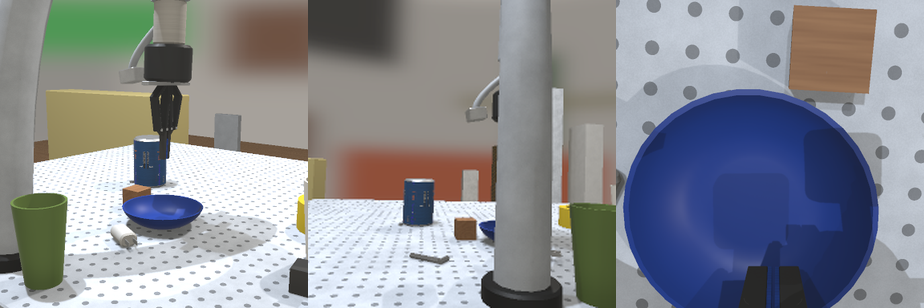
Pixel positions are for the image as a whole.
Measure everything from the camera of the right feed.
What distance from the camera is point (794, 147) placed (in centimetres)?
23.2

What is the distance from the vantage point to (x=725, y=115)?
220mm

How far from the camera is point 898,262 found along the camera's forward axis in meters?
0.250

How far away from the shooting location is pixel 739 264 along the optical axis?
0.248 meters

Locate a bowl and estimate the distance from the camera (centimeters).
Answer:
(749, 201), 24.2 centimeters

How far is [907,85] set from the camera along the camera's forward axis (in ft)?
0.751

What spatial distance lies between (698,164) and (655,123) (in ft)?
0.117

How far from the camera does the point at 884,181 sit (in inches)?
9.46

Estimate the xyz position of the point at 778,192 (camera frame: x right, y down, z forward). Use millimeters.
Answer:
(5, 23, 240)

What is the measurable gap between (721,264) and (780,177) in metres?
0.067

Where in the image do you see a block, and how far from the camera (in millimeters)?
[831, 49], 189 millimeters

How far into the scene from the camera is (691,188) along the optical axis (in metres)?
0.241

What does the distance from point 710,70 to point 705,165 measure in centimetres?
5.7

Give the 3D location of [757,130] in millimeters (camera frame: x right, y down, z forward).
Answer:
(-7, -14, 230)

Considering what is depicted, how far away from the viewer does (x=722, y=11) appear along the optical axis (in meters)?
0.226
